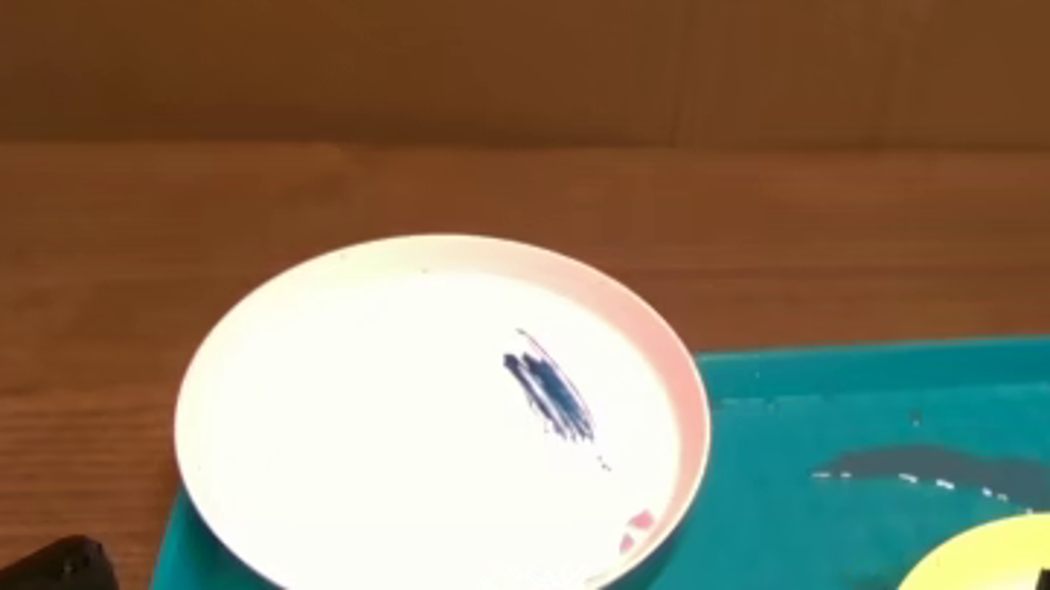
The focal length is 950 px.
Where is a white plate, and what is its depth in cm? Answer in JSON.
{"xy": [440, 422], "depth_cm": 35.2}
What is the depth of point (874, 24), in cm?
60.6
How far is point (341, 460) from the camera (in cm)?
33.5
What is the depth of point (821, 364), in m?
0.403
